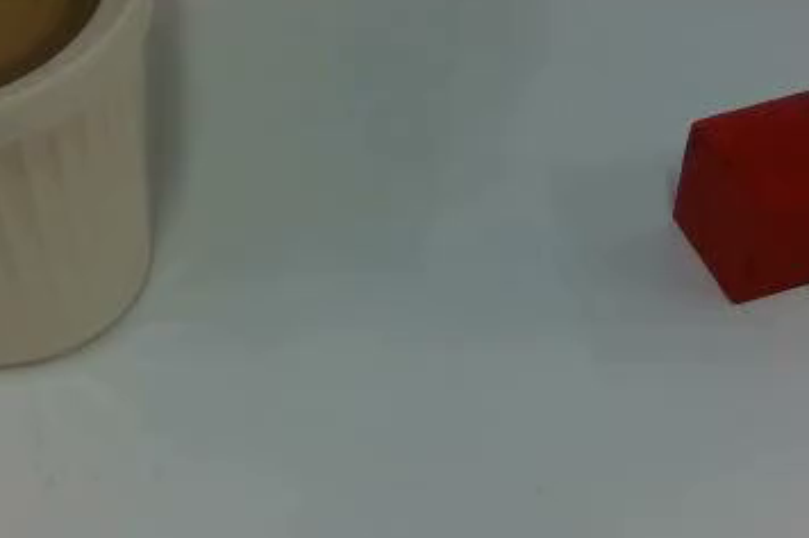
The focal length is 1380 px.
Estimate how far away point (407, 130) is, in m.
0.584
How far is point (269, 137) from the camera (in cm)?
58.5
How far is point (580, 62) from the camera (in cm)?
60.8
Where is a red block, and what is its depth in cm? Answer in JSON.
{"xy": [778, 194], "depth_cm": 47.8}
